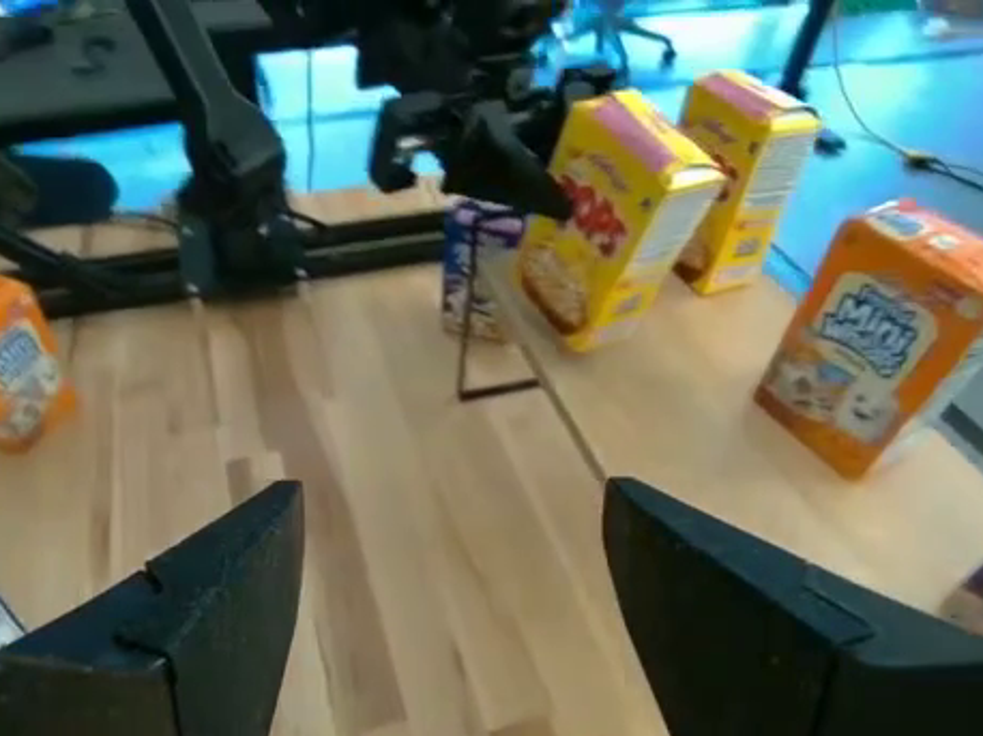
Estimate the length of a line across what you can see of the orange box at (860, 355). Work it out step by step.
Real size ≈ 12.6 cm
Opposite edges: (794, 434), (967, 229)
Size in the image = √((967 - 794)² + (434 - 229)²) = 268 px
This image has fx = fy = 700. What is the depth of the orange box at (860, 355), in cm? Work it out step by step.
Distance = focal length · real size / size in the image = 700 · 12.6 / 268 = 32.9 cm
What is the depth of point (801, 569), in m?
0.073
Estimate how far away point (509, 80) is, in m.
0.414
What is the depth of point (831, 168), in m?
2.633
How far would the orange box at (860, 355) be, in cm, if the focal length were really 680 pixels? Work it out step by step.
Distance = focal length · real size / size in the image = 680 · 12.6 / 268 = 32.0 cm
